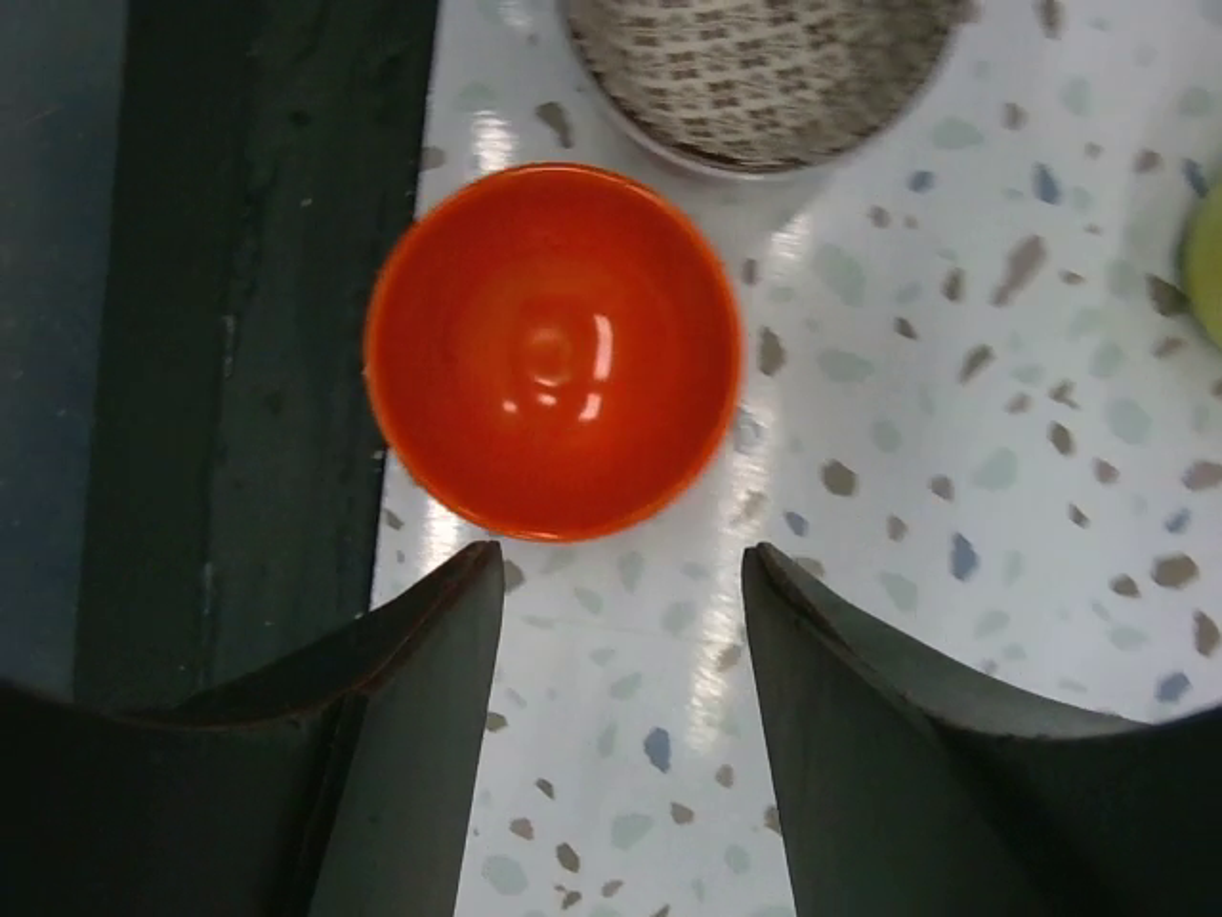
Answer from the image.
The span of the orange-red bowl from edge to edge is 11.0 cm.
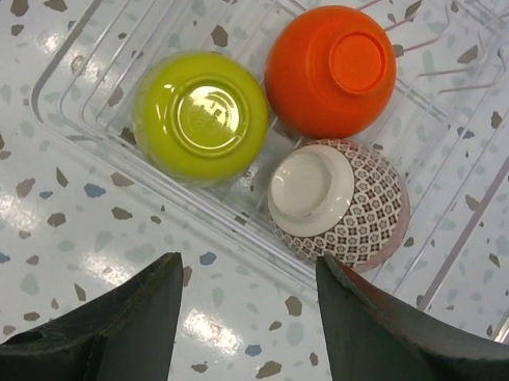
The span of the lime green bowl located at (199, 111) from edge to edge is 10.3 cm.
